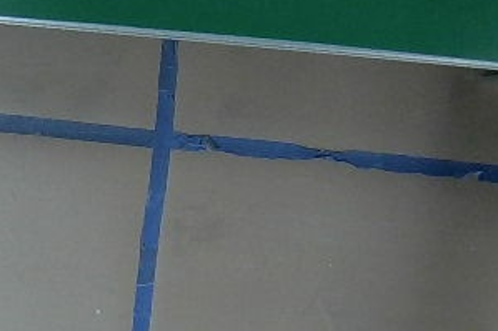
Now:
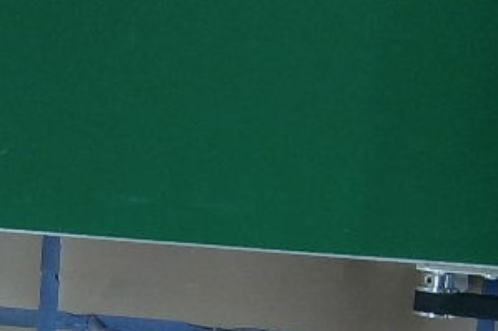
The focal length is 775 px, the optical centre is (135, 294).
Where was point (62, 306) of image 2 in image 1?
[177, 127]
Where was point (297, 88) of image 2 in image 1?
out of view
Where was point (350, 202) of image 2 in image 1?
[481, 6]
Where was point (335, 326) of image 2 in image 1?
[438, 149]
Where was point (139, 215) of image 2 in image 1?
[276, 16]
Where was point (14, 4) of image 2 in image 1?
out of view
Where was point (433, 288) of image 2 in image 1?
out of view
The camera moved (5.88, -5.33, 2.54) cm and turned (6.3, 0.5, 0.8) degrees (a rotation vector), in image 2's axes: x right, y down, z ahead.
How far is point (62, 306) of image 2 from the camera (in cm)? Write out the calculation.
In image 1: (177, 127)
Lens distortion: small
Without the rotation = (177, 127) rotated by (-6.3, -0.5, -0.8) degrees = (168, 214)
Parallax in x = 168 - 62 = 106 px
Pixels from centre = 168 - 135 = 33 px
Depth = (focal length · move right - pixels from centre · move ahead) / parallax = (775 · 5.88 - 33 · 2.54) / 106 = (4557 - 83.82) / 106 = 4473.18 / 106 = 42.2 cm
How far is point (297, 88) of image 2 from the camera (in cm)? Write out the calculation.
In image 1: out of view, so can't triangulate
Depth by eye ≈ 33.9 cm
